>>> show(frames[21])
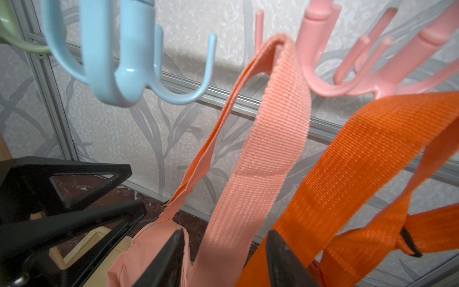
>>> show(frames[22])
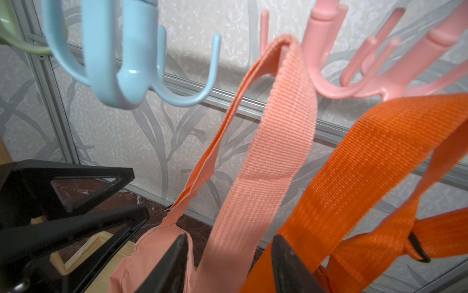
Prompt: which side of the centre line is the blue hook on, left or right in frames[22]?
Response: left

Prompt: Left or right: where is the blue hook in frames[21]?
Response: left

